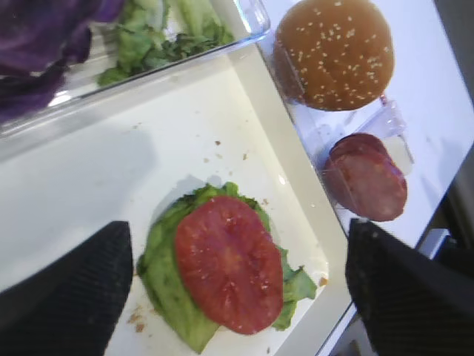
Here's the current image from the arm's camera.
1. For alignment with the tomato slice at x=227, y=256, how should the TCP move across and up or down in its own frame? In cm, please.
left: 0.6, down: 5.6
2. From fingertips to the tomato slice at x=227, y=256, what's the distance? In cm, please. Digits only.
9.0
